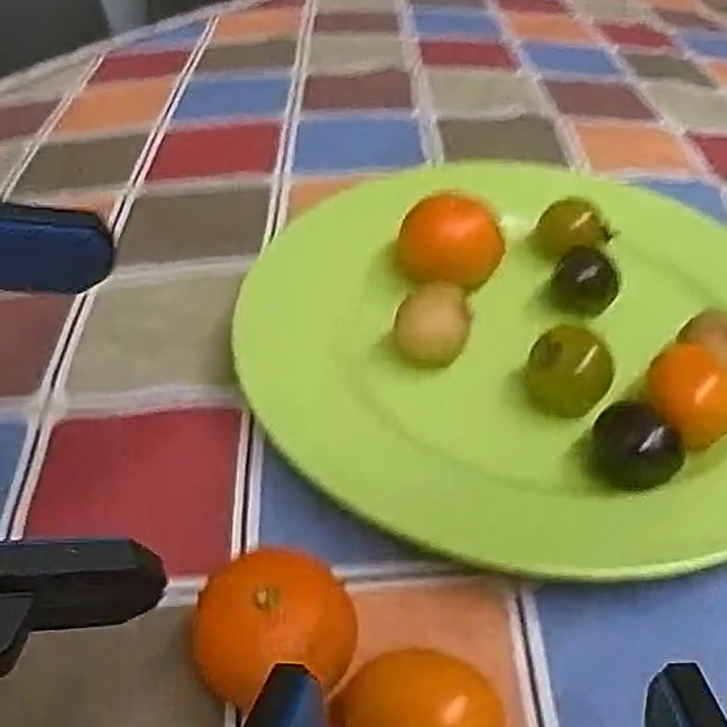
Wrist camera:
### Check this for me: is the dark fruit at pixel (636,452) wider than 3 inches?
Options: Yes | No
No

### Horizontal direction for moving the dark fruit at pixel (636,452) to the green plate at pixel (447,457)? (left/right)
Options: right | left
left

